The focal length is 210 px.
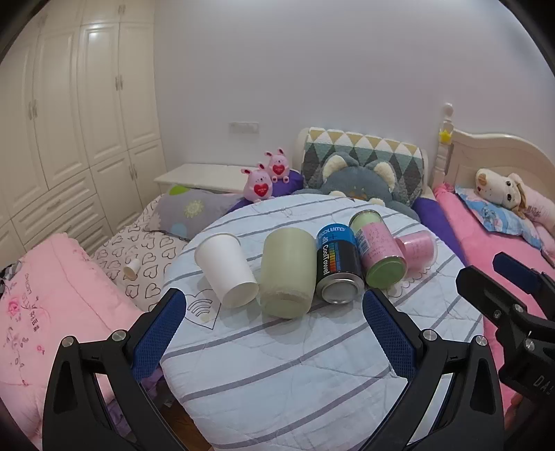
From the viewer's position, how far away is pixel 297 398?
0.541 feet

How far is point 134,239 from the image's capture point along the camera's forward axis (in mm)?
1105

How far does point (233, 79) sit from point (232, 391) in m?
1.57

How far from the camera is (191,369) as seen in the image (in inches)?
7.44

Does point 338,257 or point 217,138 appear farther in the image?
point 217,138

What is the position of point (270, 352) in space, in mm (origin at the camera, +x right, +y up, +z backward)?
(-2, -142, -213)

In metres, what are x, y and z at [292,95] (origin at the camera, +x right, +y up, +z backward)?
(0.123, 0.805, -1.118)

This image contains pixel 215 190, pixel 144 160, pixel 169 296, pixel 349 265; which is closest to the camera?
pixel 169 296

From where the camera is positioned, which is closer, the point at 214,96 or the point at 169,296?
the point at 169,296

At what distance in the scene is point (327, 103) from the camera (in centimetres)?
107.0

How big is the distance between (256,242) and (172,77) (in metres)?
1.78

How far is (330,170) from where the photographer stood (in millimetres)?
981

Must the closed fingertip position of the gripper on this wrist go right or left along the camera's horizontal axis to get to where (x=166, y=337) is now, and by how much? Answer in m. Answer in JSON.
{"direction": "left", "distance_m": 0.049}

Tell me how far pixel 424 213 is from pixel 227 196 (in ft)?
3.26

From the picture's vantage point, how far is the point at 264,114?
49.55 inches

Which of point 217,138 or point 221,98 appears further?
point 217,138

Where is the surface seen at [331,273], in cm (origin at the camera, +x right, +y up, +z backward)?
(7.0, -5.6, -24.8)

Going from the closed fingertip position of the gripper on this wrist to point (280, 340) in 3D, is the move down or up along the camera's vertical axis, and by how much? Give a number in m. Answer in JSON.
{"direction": "down", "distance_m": 0.098}

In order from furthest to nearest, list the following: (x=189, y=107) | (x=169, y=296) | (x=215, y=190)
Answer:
1. (x=189, y=107)
2. (x=215, y=190)
3. (x=169, y=296)

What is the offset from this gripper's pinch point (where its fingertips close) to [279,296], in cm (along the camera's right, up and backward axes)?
(0.7, -4.0, -9.5)

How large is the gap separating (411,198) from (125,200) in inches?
81.67

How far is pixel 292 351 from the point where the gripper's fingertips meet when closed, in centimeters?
13.7

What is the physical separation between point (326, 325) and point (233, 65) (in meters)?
1.54

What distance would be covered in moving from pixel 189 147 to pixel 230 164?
0.44 m

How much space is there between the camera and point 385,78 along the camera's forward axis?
2.741 ft

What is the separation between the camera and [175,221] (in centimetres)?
111.3

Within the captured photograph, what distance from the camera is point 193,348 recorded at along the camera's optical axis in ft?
0.70
